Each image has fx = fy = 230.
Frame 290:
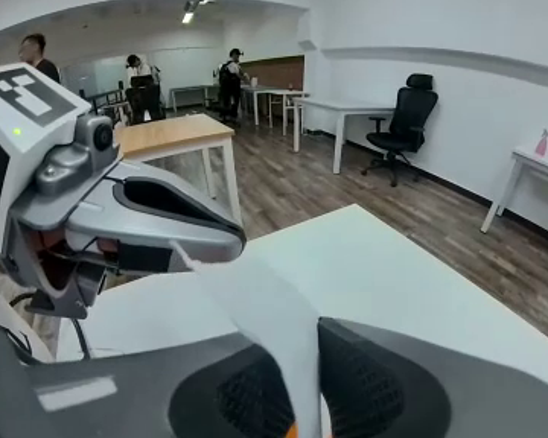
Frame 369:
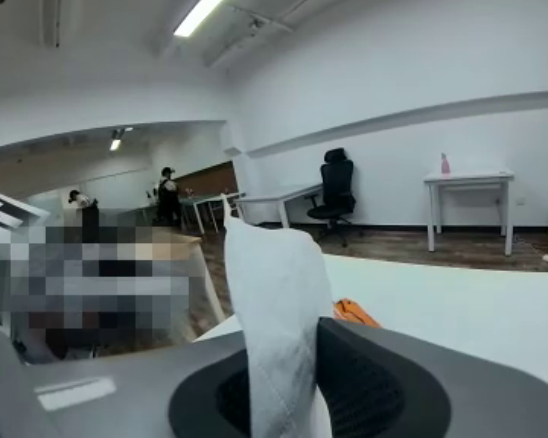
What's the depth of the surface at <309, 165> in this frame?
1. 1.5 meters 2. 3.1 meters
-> 2
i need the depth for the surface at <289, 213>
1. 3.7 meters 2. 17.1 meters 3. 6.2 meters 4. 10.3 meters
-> 1
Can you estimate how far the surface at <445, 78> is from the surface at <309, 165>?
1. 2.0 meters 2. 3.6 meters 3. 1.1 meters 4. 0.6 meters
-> 1
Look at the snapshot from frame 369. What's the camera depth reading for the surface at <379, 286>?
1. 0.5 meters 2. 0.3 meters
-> 1
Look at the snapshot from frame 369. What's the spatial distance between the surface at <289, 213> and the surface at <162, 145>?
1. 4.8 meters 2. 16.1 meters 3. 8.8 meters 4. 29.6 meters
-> 1
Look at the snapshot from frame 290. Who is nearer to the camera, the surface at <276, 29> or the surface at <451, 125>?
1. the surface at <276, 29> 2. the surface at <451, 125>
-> 2
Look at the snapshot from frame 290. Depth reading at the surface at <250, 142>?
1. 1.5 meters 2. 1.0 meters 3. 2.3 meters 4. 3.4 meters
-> 4
